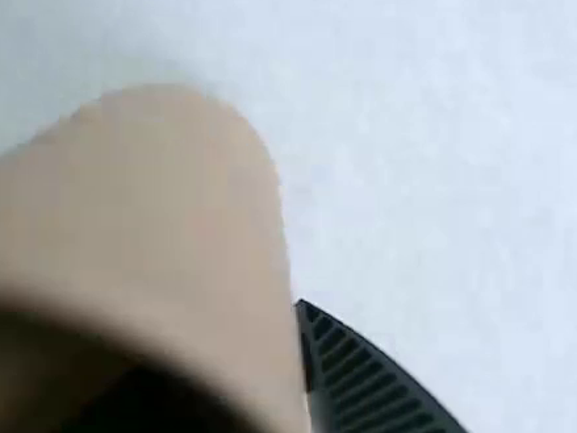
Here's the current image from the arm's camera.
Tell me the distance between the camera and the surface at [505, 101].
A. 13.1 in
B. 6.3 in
B
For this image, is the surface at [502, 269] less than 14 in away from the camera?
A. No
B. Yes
B
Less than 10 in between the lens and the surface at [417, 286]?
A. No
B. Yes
B
